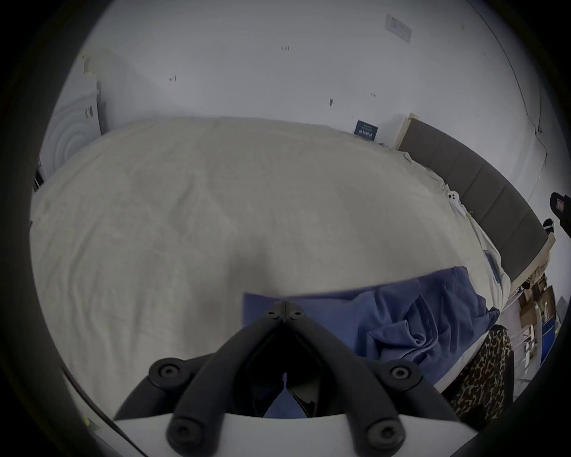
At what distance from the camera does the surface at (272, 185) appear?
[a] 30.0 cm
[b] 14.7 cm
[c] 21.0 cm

a

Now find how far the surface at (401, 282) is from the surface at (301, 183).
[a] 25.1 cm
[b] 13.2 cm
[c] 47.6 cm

a

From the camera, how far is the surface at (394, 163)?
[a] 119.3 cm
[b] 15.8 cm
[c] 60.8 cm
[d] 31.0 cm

c

